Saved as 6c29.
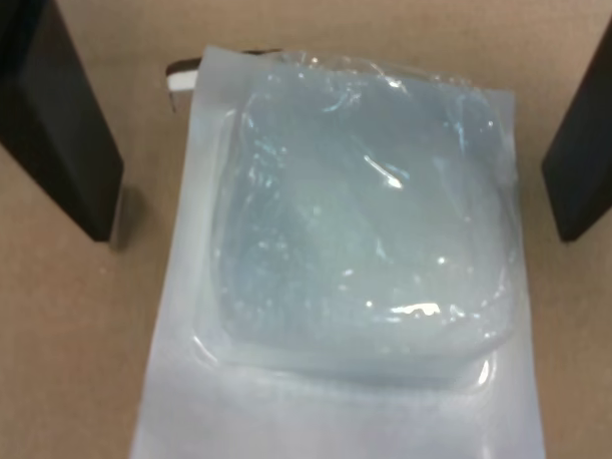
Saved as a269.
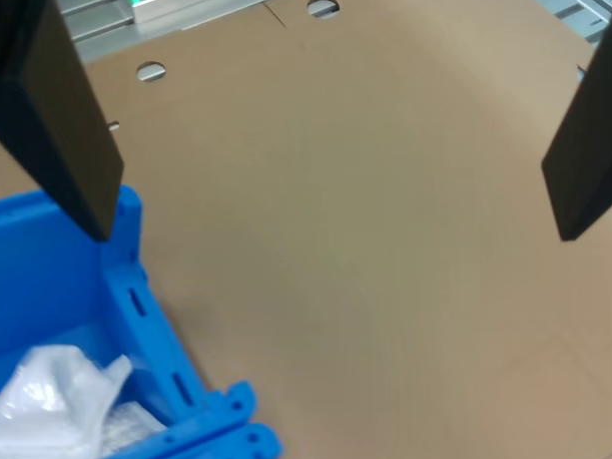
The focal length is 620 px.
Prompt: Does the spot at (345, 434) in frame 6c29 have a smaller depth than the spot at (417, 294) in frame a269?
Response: yes

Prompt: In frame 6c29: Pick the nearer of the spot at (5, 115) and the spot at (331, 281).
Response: the spot at (5, 115)

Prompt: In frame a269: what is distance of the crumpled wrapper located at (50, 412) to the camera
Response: 12.4 in

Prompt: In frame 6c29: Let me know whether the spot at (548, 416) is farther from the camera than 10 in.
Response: no

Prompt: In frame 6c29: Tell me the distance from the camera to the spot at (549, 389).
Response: 4.7 in

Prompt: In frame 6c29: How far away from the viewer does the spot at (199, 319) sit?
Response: 4.4 in

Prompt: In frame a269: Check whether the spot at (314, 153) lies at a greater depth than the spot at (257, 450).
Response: yes

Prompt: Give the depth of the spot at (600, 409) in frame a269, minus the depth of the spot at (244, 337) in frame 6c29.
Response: 10.9 in

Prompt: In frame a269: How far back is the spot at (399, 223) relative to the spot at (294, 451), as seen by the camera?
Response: 3.5 in

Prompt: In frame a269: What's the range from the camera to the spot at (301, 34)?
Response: 22.2 in

